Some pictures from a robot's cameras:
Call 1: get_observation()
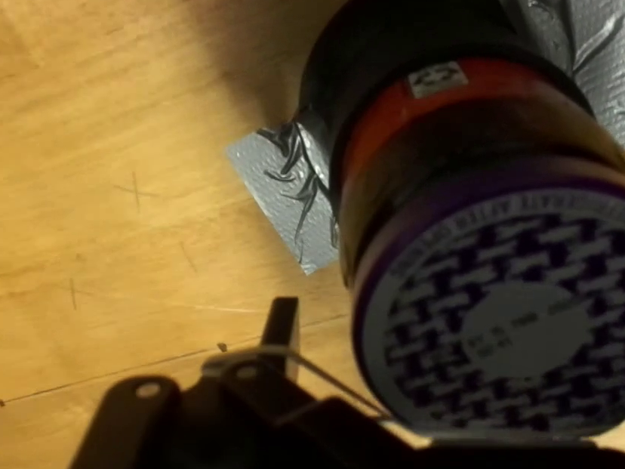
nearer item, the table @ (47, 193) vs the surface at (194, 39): The surface at (194, 39).
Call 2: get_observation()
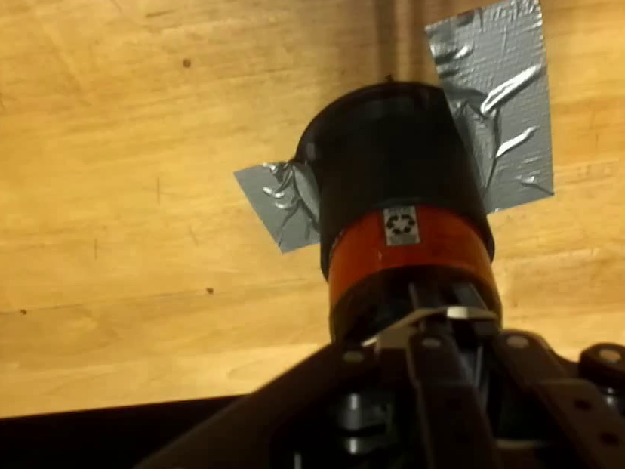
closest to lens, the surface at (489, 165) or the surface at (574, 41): The surface at (574, 41).
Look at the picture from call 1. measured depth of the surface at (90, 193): 25.0 cm.
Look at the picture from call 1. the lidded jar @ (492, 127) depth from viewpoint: 10.9 cm.
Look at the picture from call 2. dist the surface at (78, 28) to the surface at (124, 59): 2.2 cm.
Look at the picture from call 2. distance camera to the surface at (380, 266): 21.1 cm.
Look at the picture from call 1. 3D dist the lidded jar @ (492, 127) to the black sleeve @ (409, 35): 7.1 cm.
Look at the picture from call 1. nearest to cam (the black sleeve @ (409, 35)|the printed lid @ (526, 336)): The printed lid.
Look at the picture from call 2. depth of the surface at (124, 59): 25.8 cm.
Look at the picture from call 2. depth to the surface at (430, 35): 24.6 cm.
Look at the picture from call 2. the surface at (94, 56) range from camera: 25.7 cm.
